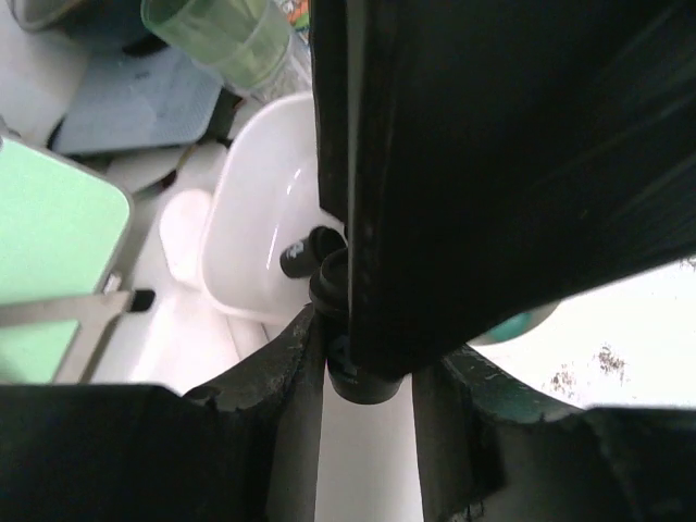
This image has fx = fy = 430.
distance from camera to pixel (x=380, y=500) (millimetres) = 252
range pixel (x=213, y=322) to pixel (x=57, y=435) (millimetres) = 344
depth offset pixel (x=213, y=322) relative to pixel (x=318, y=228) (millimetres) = 62
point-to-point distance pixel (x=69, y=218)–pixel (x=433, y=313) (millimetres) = 390
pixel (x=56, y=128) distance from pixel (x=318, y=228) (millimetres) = 439
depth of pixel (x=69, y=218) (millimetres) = 363
